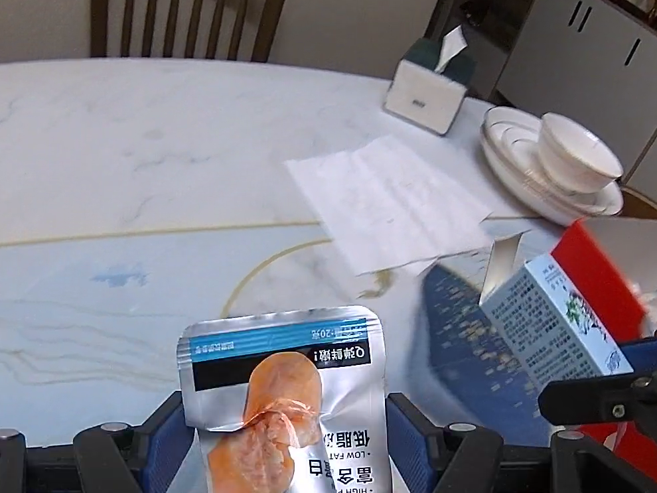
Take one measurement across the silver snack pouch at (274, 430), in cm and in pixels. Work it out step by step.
Real span: about 5.0 cm
Edges: (198, 434), (385, 425)
Span in the image = sqrt((385 - 198)^2 + (434 - 425)^2) = 187 px
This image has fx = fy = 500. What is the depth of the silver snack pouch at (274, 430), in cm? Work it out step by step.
Depth = focal length * real span / span in the image = 500 * 5.0 / 187 = 13.4 cm
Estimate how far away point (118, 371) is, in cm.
25.9
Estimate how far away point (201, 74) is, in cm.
50.7
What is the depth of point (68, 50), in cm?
96.9
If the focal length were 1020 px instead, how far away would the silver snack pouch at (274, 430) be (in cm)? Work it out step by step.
Depth = focal length * real span / span in the image = 1020 * 5.0 / 187 = 27.3 cm
